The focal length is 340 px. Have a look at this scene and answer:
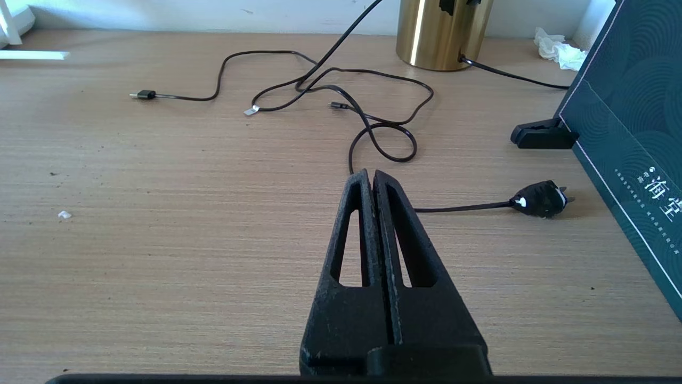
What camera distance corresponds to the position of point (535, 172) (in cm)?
35.5

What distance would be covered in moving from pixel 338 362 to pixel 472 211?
281 millimetres

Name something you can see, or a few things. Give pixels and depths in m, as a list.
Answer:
- dark box (628, 134): 0.303 m

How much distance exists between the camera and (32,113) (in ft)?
1.36

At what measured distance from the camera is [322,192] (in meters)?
0.33

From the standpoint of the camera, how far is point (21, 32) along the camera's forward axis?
1.764 ft

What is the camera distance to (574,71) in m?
0.50

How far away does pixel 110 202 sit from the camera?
319 millimetres

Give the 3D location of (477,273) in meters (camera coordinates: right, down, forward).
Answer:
(0.108, 0.064, 0.275)

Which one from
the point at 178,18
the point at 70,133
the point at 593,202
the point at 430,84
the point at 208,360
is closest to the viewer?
the point at 208,360

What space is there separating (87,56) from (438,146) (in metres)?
0.53

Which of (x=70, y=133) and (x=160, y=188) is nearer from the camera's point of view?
(x=160, y=188)

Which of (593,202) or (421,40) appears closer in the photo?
(593,202)

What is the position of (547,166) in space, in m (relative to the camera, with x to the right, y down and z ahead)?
(0.218, -0.029, 0.363)

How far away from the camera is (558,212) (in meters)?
0.31

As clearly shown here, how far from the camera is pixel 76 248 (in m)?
0.29

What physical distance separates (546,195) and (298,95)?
30.4 cm

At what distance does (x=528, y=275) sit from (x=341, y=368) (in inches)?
10.17
